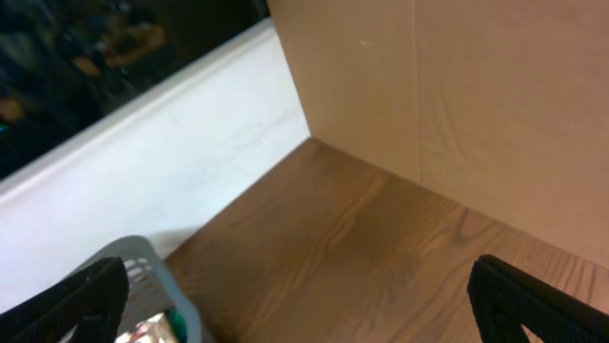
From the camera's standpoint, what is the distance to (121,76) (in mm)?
1655

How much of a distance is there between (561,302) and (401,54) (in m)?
0.569

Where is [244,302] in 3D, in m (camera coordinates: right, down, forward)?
(-0.130, 0.299, 0.694)

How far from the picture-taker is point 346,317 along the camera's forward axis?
610mm

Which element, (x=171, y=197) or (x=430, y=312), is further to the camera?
(x=171, y=197)

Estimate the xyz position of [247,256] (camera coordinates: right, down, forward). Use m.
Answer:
(-0.136, 0.219, 0.779)

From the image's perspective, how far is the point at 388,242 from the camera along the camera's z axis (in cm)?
70.0

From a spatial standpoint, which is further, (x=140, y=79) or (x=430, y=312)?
(x=140, y=79)

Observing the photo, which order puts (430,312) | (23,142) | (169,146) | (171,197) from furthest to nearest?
1. (23,142)
2. (171,197)
3. (169,146)
4. (430,312)

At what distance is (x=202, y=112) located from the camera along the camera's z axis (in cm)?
76.4

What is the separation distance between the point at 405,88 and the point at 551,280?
1.457ft

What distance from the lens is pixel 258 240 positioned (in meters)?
0.806

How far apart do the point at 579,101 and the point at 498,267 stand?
1.533 feet

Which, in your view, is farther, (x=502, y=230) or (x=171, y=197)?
(x=171, y=197)

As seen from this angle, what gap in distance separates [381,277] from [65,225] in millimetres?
681

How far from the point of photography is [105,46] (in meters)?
1.557

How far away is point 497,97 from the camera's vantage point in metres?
0.487

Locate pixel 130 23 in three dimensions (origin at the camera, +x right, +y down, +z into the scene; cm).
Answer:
(-88.6, -75.9, 158.6)

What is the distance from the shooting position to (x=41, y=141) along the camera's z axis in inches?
60.61

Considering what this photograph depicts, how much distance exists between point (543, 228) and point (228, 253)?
2.287ft

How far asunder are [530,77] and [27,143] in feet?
6.532

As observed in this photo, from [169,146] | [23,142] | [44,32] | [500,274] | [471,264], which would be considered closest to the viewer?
[500,274]

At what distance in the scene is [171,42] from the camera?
5.708ft
